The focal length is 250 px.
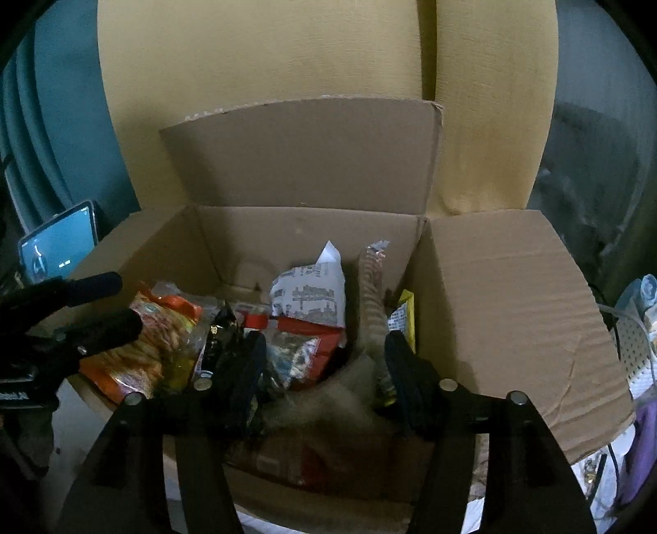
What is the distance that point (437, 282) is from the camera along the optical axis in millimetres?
166

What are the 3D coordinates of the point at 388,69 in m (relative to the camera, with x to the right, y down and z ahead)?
(0.049, -0.152, 0.145)

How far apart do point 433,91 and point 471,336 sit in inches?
6.98

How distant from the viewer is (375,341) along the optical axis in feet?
0.526

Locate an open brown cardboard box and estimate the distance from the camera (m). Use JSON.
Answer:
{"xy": [493, 288], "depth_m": 0.133}

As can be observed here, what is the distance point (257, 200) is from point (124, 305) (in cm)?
17.5

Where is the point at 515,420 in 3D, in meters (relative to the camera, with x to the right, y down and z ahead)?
(0.059, 0.047, 0.051)

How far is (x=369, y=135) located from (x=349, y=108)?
1.04 inches

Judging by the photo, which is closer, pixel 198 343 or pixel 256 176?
pixel 198 343

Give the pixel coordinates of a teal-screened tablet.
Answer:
(62, 242)

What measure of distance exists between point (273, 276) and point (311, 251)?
6.9 cm

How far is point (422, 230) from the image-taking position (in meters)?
0.228

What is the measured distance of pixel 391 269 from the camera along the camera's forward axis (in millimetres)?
269

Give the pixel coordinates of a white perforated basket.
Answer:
(632, 349)

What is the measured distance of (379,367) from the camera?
0.490 feet

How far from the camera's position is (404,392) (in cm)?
7.9

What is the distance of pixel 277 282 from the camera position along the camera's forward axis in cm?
23.3

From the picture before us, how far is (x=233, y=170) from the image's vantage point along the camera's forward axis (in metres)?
0.223

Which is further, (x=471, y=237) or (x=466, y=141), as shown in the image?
(x=471, y=237)

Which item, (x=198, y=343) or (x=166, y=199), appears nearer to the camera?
(x=198, y=343)
